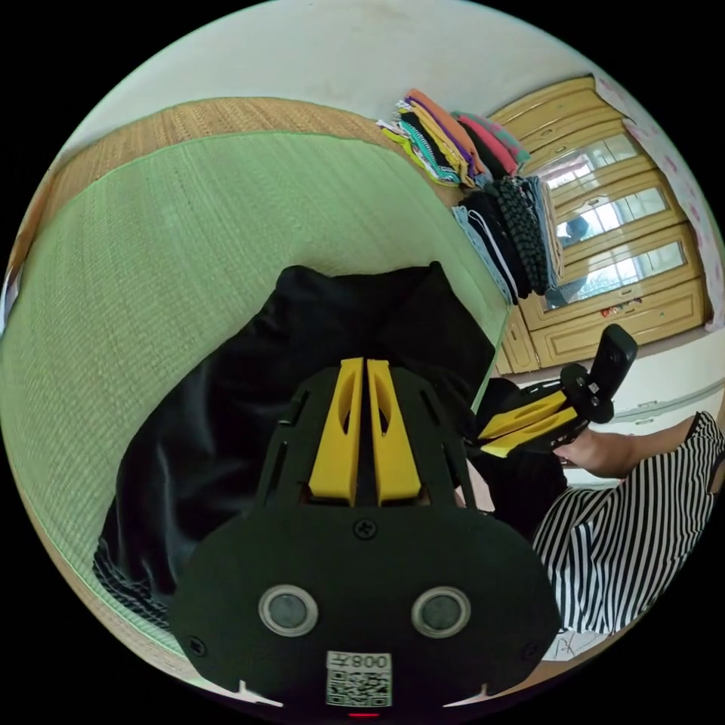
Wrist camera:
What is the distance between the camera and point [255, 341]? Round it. ~14 centimetres
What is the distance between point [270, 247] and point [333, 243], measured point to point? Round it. ~7 centimetres
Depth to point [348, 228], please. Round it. ~22 centimetres
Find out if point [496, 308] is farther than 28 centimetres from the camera Yes
